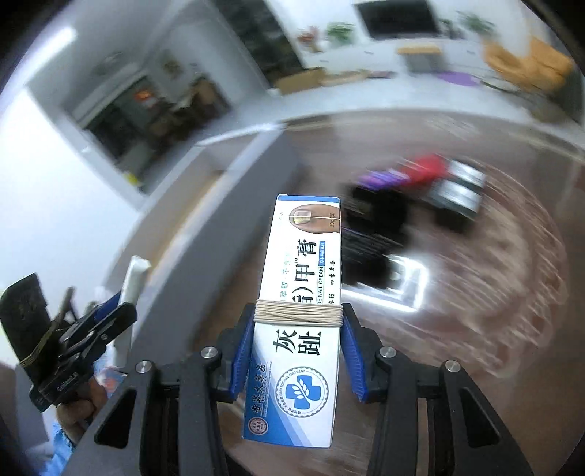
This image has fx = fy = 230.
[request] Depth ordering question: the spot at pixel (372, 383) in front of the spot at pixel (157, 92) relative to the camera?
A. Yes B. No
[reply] A.
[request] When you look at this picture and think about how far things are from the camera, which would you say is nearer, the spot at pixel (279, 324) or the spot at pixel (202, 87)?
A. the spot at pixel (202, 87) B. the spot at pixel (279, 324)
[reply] B.
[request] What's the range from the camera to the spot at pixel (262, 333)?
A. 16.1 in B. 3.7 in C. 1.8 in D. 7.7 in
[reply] B.
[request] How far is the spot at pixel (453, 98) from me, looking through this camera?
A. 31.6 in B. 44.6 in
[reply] B.
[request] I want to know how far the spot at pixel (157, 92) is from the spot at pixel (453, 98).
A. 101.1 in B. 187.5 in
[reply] B.
